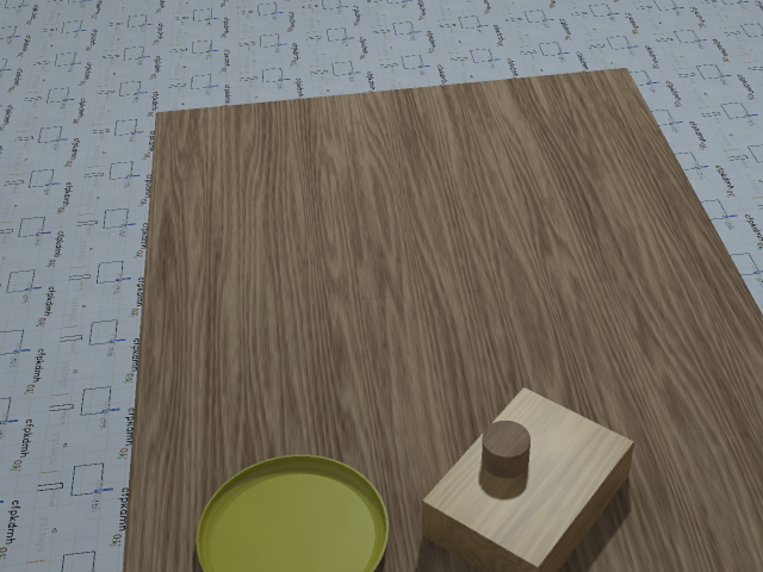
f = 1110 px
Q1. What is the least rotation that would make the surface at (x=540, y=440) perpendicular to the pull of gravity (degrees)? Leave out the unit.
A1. 0

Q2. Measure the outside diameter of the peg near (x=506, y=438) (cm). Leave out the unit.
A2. 3.3

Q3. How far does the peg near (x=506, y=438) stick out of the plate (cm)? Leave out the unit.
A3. 2.2

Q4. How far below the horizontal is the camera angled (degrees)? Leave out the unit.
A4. 41

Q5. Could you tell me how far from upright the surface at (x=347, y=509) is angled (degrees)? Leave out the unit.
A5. 90

